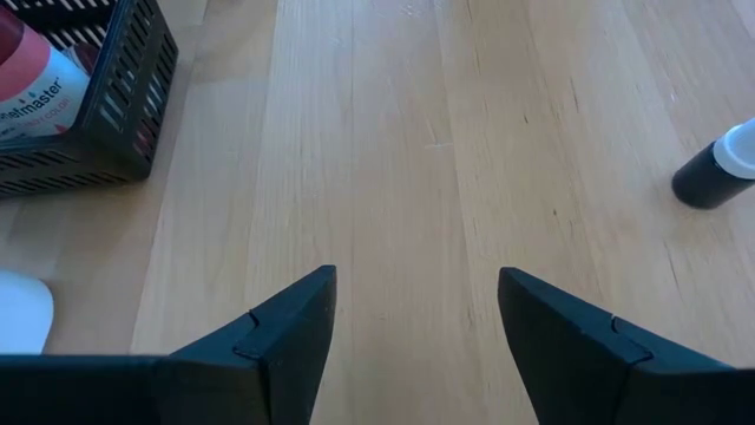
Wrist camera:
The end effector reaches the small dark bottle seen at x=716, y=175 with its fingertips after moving 10.8 centimetres to the right, 2.4 centimetres up and 3.4 centimetres forward.
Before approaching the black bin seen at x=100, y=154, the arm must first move 12.8 centimetres to the left and 2.6 centimetres up.
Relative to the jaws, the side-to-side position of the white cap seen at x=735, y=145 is 10.6 centimetres to the right.
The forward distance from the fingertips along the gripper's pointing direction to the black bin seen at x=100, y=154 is 6.1 centimetres.
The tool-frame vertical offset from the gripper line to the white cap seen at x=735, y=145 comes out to 3.5 centimetres up.
